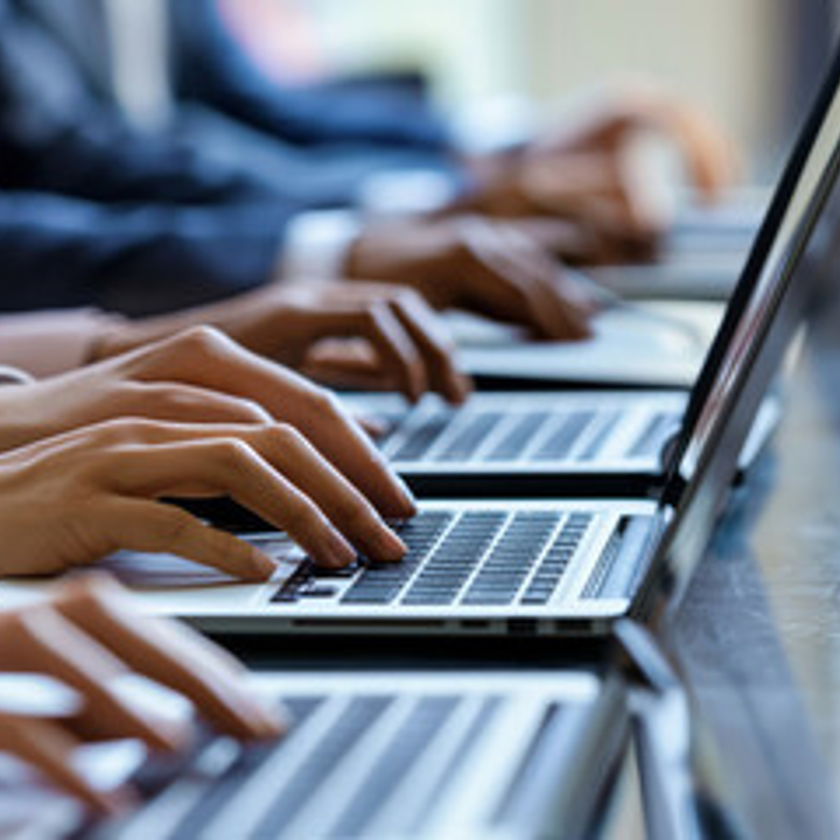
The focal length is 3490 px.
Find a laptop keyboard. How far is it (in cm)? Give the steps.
Position in the image: (456, 561)
Endpoints: (271, 600), (582, 540)
Apparent size = √((582 - 271)² + (600 - 540)²) = 317 px
Real size ≈ 11.4 cm
Distance from the camera = focal length × real size / apparent size = 3490 × 11.4 / 317 = 125.5 cm
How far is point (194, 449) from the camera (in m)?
1.251
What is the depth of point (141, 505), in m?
1.239
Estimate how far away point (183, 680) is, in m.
1.043
